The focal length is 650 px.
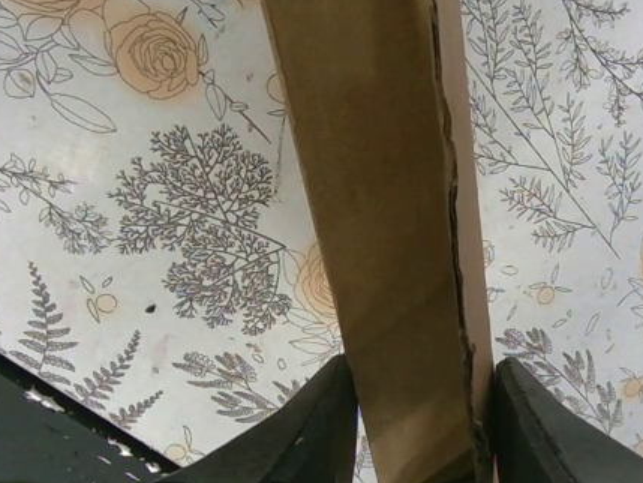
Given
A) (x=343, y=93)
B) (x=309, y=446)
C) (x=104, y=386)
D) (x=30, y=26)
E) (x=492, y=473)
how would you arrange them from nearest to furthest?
(x=309, y=446), (x=343, y=93), (x=492, y=473), (x=30, y=26), (x=104, y=386)

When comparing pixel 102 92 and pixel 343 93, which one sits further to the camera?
pixel 102 92

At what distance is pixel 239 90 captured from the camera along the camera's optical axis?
236 mm

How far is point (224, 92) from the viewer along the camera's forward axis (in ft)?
0.772

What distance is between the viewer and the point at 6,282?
0.242 m

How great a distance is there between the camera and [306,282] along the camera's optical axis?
0.266 m

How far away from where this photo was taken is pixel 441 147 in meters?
0.112

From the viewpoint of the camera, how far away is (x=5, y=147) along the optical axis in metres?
0.228

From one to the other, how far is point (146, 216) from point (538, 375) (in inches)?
7.72

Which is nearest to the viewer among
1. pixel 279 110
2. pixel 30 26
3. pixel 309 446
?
pixel 309 446

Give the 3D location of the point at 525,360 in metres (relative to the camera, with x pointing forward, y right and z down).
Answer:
(0.304, 0.100, 0.058)

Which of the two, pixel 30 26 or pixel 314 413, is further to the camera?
pixel 30 26

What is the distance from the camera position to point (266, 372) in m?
0.276

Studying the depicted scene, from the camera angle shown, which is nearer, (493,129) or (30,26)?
(30,26)

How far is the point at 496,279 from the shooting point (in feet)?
0.933

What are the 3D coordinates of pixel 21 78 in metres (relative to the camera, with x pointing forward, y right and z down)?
(0.223, -0.091, -0.050)

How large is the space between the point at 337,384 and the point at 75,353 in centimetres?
16.4

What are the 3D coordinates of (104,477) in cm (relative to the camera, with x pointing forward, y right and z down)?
(27.5, -8.8, 9.7)

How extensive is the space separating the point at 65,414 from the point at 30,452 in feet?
0.067

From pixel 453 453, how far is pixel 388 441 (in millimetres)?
15

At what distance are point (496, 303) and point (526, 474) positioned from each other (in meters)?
0.206

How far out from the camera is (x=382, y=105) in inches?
4.37

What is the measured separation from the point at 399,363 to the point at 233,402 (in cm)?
16.1
